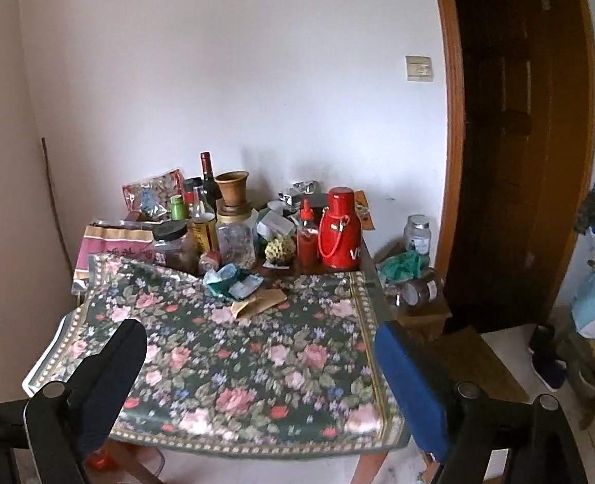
> Locate the red thermos with one point. Return JSON.
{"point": [339, 230]}
